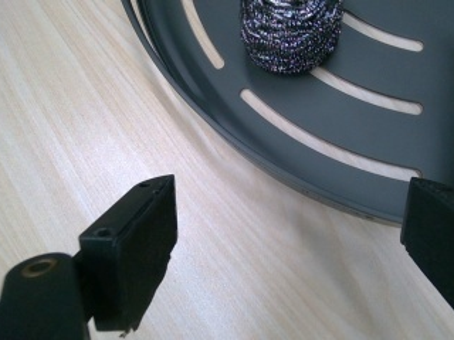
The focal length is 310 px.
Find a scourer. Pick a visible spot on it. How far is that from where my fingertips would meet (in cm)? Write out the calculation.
Where the fingertips would meet: pixel (283, 193), depth ≈ 11.2 cm
Scourer: pixel (290, 33), depth ≈ 15.8 cm
Forward = object depth - fingertip depth = 15.8 - 11.2 = 4.6 cm
Right of the fingertips ≈ 0.7 cm
Down from the fingertips ≈ -7.9 cm
Straight-line distance = √(forward² + right² + down²) = √(4.6² + 0.7² + (-7.9)²) = 9.2 cm
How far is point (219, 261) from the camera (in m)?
0.18
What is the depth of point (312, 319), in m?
0.17
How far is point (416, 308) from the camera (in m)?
0.16
